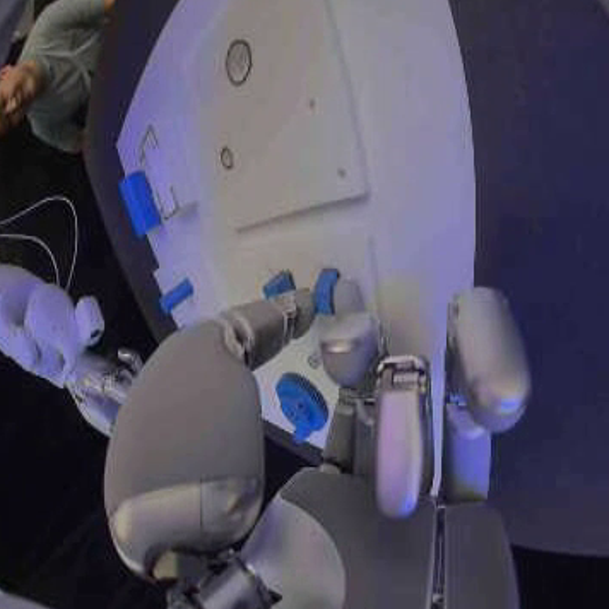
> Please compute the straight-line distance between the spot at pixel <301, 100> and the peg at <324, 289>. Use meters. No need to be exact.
0.08 metres
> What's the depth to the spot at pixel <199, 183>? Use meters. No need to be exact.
0.18 metres
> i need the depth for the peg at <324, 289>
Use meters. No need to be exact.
0.13 metres
